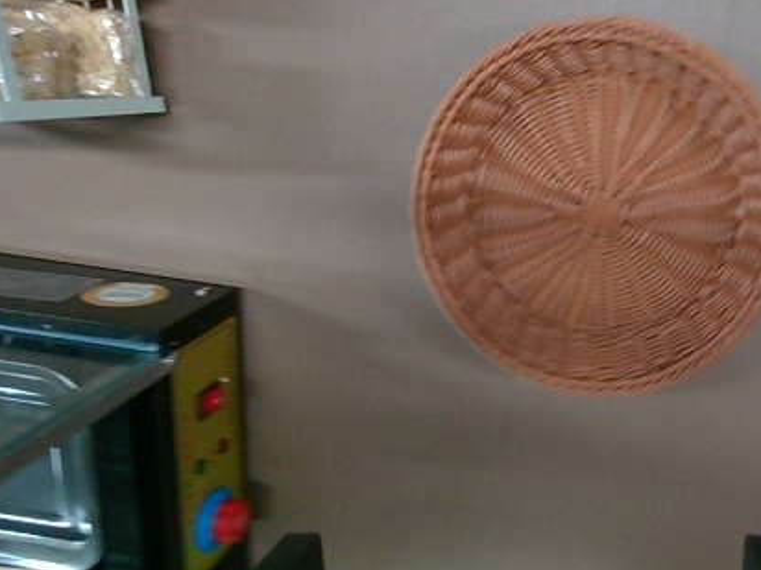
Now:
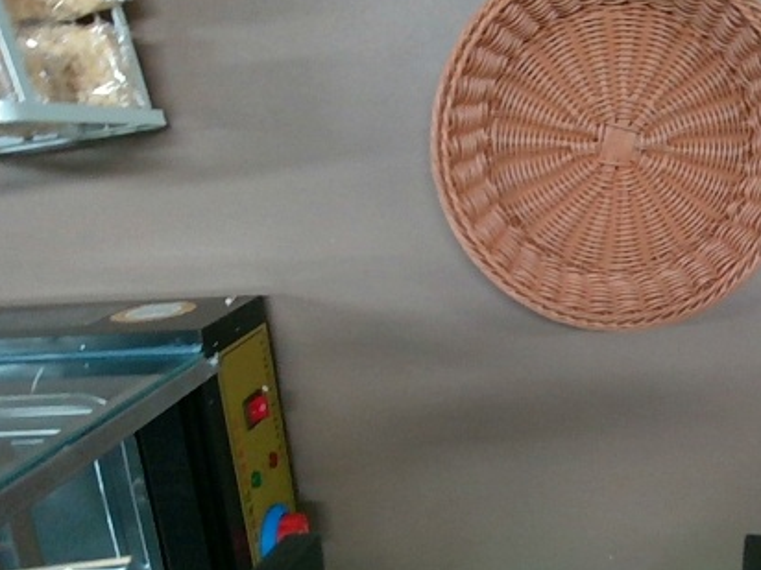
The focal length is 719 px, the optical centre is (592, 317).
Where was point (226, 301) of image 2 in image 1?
[199, 292]
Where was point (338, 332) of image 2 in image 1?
[305, 335]
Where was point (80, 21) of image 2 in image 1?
[90, 2]
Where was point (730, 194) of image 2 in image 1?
[705, 278]
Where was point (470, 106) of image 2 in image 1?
[458, 149]
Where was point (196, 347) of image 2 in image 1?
[154, 347]
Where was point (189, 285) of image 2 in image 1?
[170, 264]
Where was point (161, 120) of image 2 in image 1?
[160, 107]
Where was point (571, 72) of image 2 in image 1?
[566, 132]
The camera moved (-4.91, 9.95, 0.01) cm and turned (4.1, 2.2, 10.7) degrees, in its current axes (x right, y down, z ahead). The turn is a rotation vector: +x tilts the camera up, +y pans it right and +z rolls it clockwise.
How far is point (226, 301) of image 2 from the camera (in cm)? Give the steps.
Same point in image 1: (199, 292)
Lens distortion: small
With the camera's turn undone = (199, 292) rotated by (-4.1, -2.2, -10.7) degrees = (168, 421)
Parallax in y = 421 − 301 = 120 px
Pixels from centre = 421 − 317 = 104 px
Depth = (focal length × move down − pixels from centre × move ahead) ÷ parallax = (719 × 9.95 − 104 × 0.01) ÷ 120 = (7154.05 − 1.04) ÷ 120 = 7153.01 ÷ 120 = 59.6 cm
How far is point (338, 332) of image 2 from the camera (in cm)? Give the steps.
Same point in image 1: (305, 335)
Lens distortion: small
With the camera's turn undone = (305, 335) rotated by (-4.1, -2.2, -10.7) degrees = (284, 444)
Parallax in y = 444 − 332 = 112 px
Pixels from centre = 444 − 317 = 127 px
Depth = (focal length × move down − pixels from centre × move ahead) ÷ parallax = (719 × 9.95 − 127 × 0.01) ÷ 112 = (7154.05 − 1.27) ÷ 112 = 7152.78 ÷ 112 = 63.9 cm
